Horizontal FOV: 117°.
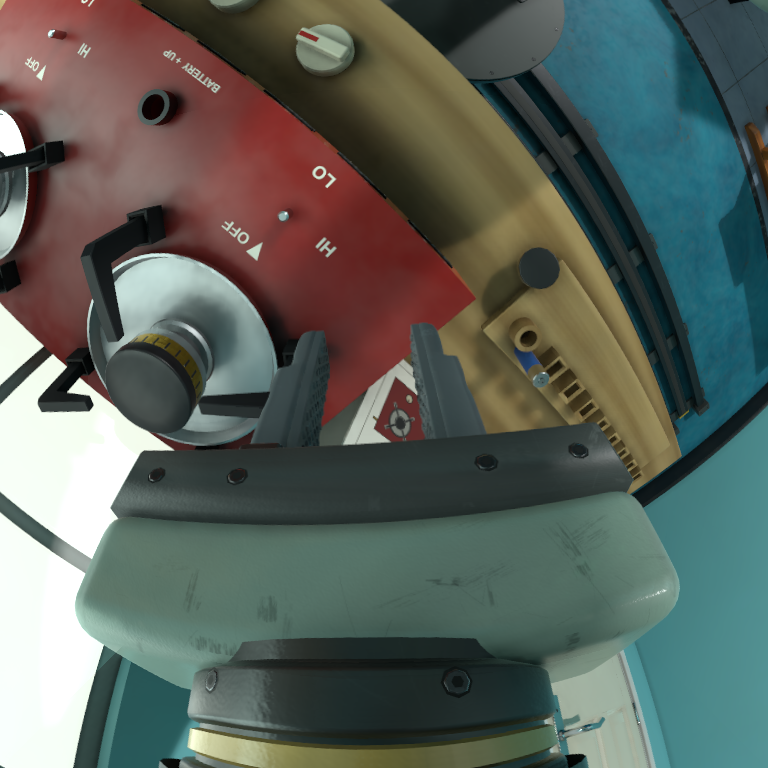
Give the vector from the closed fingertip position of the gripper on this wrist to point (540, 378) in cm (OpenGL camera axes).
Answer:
(12.5, -1.2, -10.6)

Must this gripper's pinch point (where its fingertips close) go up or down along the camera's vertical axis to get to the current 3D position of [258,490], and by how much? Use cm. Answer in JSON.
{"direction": "down", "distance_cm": 3.7}

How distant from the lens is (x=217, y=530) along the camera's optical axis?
0.196ft

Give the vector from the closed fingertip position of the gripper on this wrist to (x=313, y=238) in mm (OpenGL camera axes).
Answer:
(-33, 66, -36)

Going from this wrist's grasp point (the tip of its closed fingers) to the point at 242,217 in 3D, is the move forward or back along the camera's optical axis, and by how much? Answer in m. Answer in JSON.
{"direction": "forward", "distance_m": 0.027}

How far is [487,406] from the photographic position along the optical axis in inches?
14.06

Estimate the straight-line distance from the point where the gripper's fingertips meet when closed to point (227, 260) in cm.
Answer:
11.2

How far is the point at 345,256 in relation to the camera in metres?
0.206

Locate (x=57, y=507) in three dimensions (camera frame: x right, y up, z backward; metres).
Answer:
(-0.270, -0.102, -0.217)

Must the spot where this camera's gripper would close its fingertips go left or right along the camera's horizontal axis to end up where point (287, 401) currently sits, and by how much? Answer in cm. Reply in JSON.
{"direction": "left", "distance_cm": 2.3}

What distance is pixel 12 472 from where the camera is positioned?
196 mm

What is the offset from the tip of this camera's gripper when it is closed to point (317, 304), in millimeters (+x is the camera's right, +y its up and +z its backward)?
(-34, 32, -59)

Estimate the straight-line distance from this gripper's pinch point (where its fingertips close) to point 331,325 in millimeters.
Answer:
75

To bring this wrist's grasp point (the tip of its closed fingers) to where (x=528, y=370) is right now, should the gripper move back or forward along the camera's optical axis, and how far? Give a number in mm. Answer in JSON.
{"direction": "forward", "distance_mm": 117}

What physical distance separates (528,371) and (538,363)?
0.011 metres

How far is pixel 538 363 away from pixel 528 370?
10 millimetres

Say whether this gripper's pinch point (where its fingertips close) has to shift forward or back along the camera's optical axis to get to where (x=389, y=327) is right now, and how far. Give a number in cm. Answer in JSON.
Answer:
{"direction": "forward", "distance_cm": 6.9}

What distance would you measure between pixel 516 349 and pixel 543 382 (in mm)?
47

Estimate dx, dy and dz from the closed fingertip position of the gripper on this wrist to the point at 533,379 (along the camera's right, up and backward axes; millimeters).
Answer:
(120, -13, -108)

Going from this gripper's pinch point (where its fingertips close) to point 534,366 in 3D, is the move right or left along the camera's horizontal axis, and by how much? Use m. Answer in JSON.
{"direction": "right", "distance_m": 0.123}
